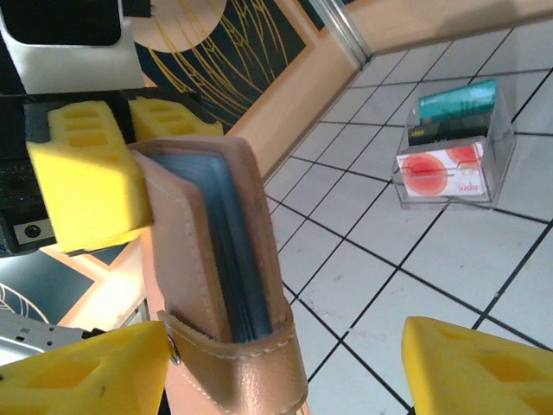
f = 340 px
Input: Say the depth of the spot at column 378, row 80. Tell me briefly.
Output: Its depth is about 677 millimeters.
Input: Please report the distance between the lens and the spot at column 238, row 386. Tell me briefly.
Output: The camera is 75 millimeters from the spot at column 238, row 386.
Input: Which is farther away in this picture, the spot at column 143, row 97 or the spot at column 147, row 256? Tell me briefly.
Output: That would be the spot at column 143, row 97.
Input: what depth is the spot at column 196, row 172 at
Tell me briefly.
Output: Looks like 71 millimeters.
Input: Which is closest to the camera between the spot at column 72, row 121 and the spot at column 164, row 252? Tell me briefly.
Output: The spot at column 164, row 252 is nearer the lens.
